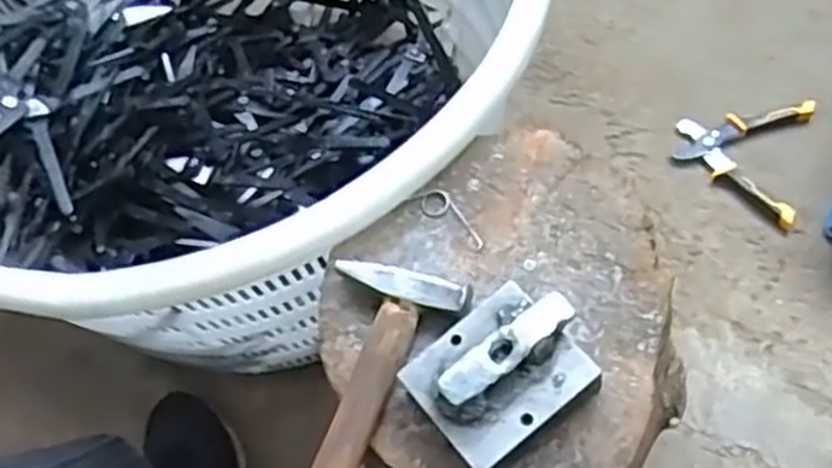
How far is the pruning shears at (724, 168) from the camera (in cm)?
91.7
